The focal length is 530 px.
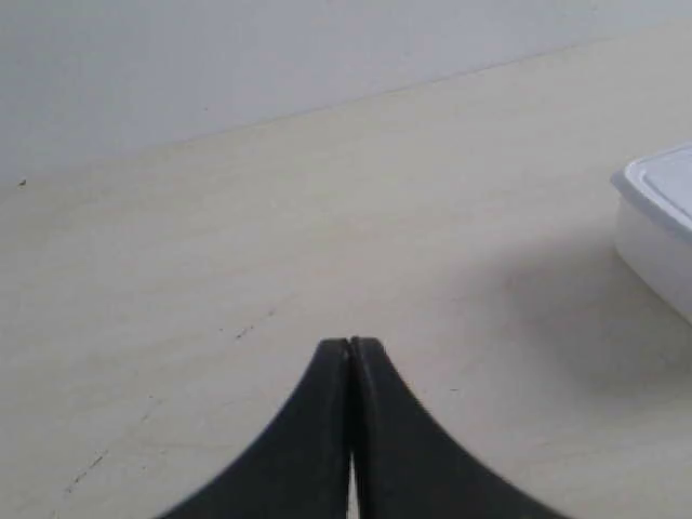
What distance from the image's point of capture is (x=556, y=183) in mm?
455

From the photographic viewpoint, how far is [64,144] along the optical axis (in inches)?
23.14

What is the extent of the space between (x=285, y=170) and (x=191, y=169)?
0.109m

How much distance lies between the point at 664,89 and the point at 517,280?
33.7 cm

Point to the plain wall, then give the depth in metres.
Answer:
[216,55], 0.583 metres

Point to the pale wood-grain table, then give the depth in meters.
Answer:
[271, 249], 0.440 meters

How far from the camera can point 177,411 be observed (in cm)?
32.4

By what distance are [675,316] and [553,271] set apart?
0.248ft

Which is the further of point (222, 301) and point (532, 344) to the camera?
point (222, 301)

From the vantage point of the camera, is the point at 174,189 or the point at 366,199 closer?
the point at 366,199

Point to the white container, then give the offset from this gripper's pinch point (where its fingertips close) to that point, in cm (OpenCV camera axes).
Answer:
(662, 221), offset (18.1, -4.0, 19.0)

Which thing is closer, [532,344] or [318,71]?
[532,344]

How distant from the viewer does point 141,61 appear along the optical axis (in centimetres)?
56.0

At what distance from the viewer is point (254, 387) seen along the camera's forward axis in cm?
32.9

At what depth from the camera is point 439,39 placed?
65.2 centimetres

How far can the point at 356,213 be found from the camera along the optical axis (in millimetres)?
464

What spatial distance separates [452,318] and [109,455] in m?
0.221

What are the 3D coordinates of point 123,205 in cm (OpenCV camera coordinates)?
(-21.9, -2.9, 53.3)

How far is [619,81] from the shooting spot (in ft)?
1.939

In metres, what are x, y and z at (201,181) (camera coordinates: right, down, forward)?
(-0.148, -0.057, 0.554)
